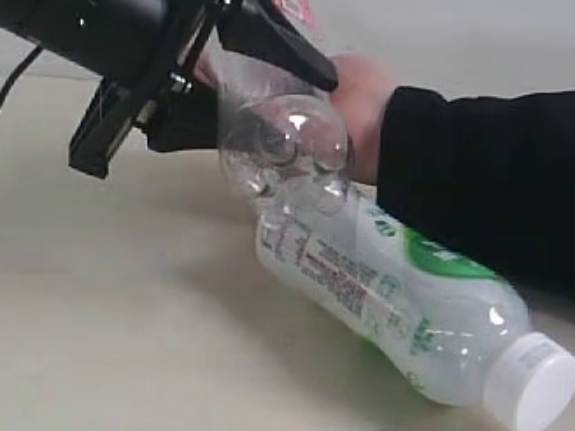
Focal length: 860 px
Question: nearer the camera? the point at [244, 339] or the point at [416, 372]
Answer: the point at [416, 372]

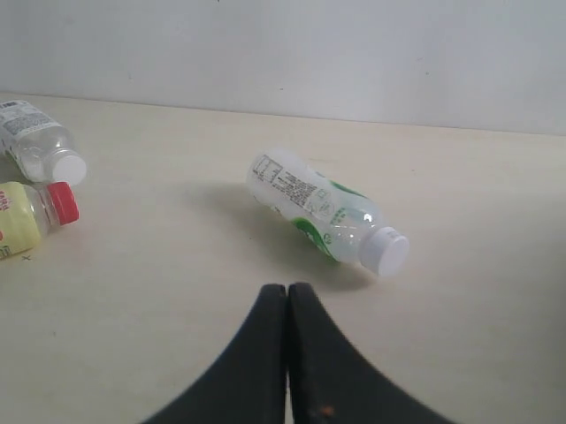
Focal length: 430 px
Question: nearer the camera? the point at [104, 79] or the point at [47, 150]
Answer: the point at [47, 150]

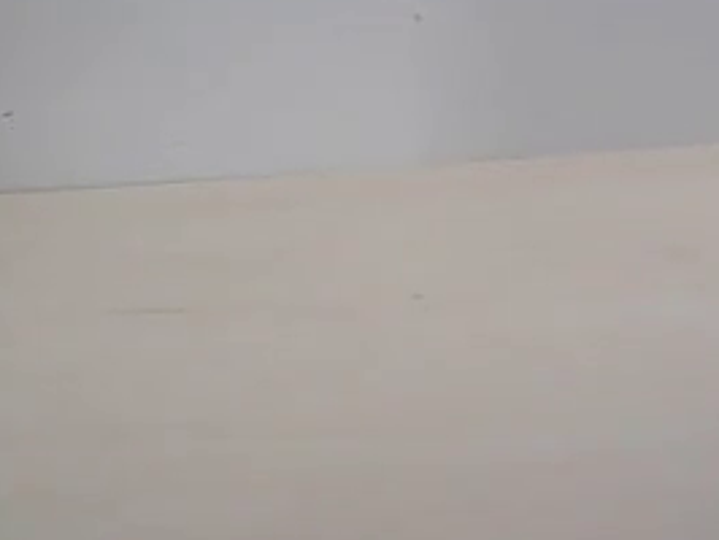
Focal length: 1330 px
Question: nearer the camera? the point at [650, 492] or the point at [609, 144]
Answer: the point at [650, 492]

